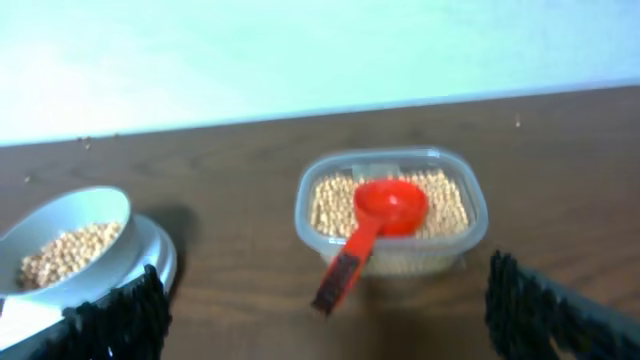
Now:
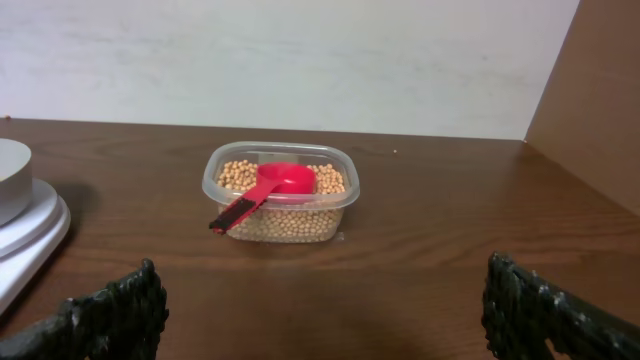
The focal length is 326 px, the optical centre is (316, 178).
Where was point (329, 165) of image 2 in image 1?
[440, 174]
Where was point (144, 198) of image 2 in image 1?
[239, 221]
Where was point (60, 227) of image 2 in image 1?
[169, 268]
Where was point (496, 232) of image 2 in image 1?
out of view
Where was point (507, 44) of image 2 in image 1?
out of view
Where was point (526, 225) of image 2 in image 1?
out of view
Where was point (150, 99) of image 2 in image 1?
[229, 99]
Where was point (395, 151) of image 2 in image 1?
[516, 122]
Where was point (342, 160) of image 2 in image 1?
[457, 169]
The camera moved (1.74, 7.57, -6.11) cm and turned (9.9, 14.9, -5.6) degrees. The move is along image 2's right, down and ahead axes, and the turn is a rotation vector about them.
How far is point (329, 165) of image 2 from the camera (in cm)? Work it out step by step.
In image 1: (440, 174)
Lens distortion: small
With the camera's turn undone = (440, 174) rotated by (-9.9, -14.9, 5.6) degrees = (348, 237)
Shift in y = 237 − 165 = 72 px
Pixels from centre = 237 − 178 = 59 px
Depth = (focal length × move down − pixels from centre × move ahead) ÷ shift = (326 × 7.57 − 59 × (-6.11)) ÷ 72 = (2467.82 − (-360.49)) ÷ 72 = 2828.31 ÷ 72 = 39.3 cm
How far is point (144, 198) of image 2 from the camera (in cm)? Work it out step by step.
In image 1: (239, 221)
Lens distortion: small
With the camera's turn undone = (239, 221) rotated by (-9.9, -14.9, 5.6) degrees = (128, 275)
Shift in y = 275 − 198 = 77 px
Pixels from centre = 275 − 178 = 97 px
Depth = (focal length × move down − pixels from centre × move ahead) ÷ shift = (326 × 7.57 − 97 × (-6.11)) ÷ 77 = (2467.82 − (-592.67)) ÷ 77 = 3060.49 ÷ 77 = 39.7 cm
